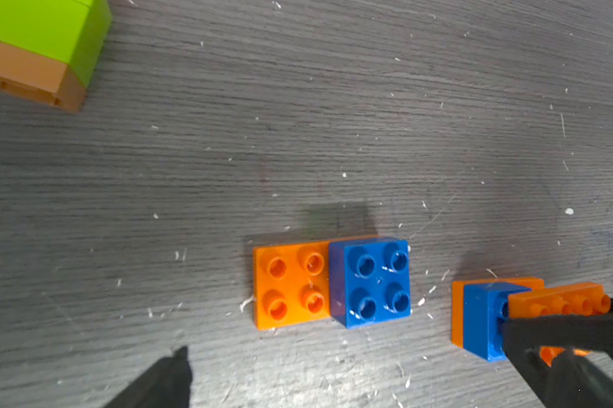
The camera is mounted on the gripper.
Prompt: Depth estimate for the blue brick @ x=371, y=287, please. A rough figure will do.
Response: 0.16m

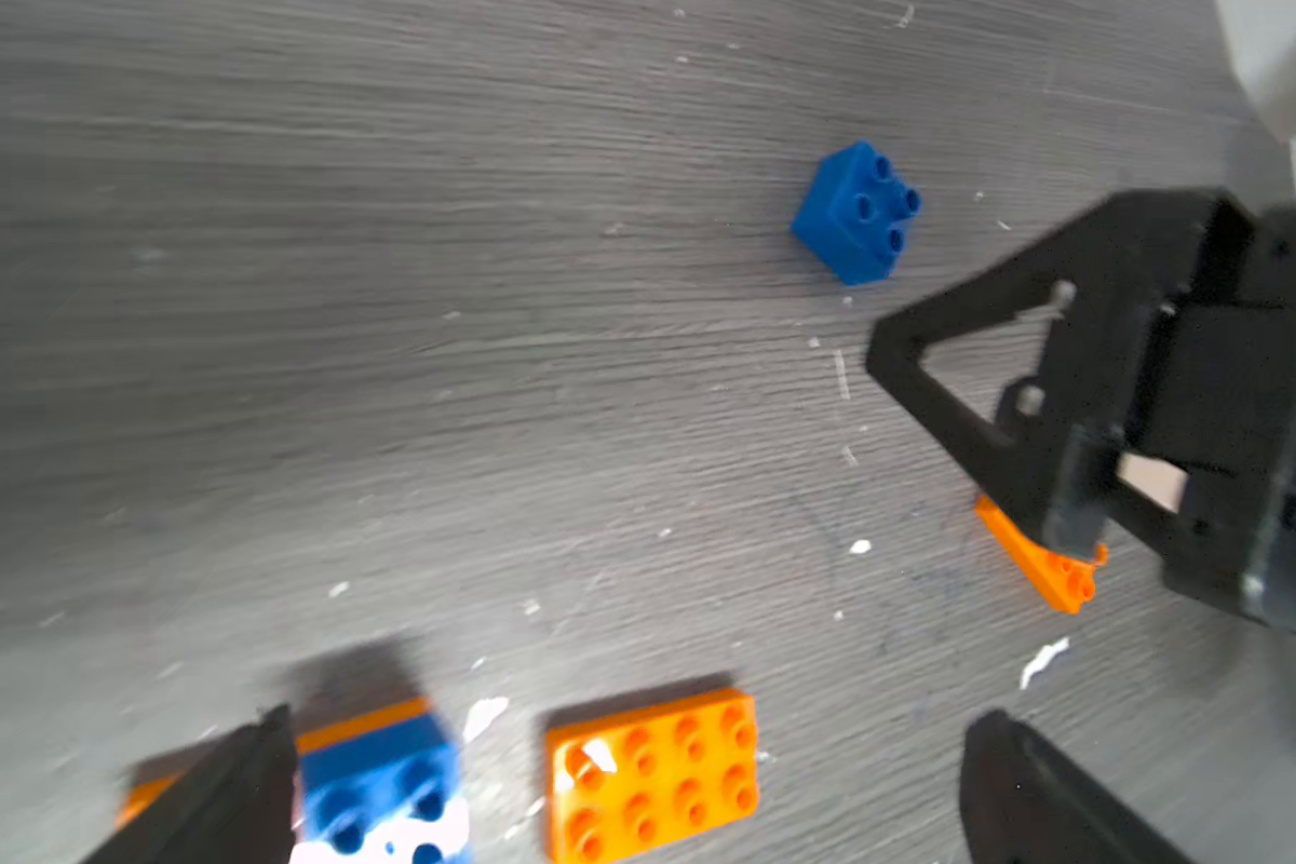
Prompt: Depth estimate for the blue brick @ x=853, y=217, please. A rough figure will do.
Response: 0.23m

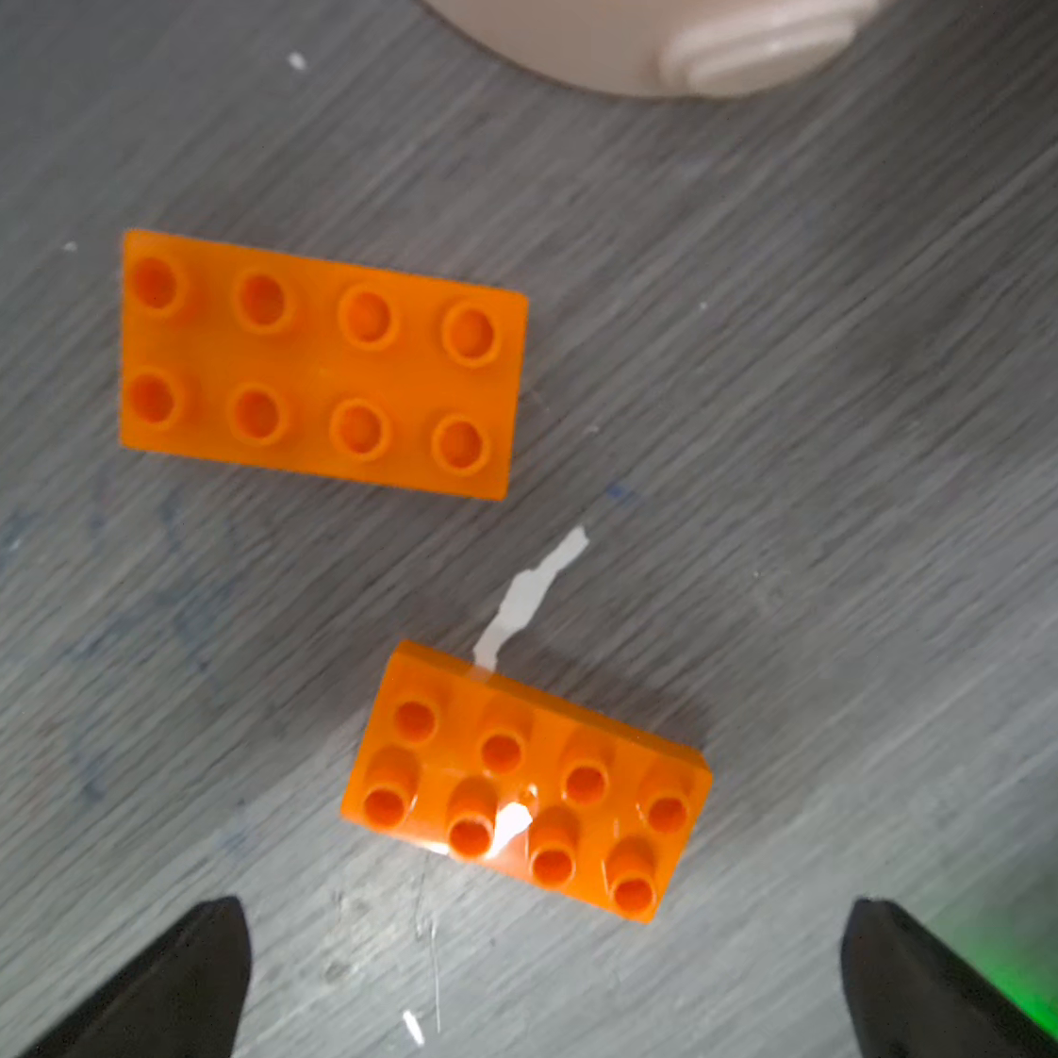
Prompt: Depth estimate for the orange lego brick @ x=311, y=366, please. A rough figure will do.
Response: 0.10m

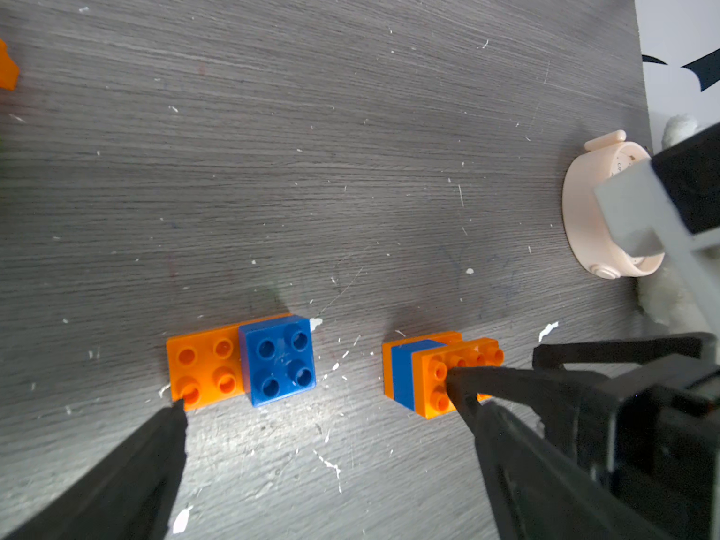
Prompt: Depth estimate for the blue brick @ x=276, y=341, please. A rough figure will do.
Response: 0.14m

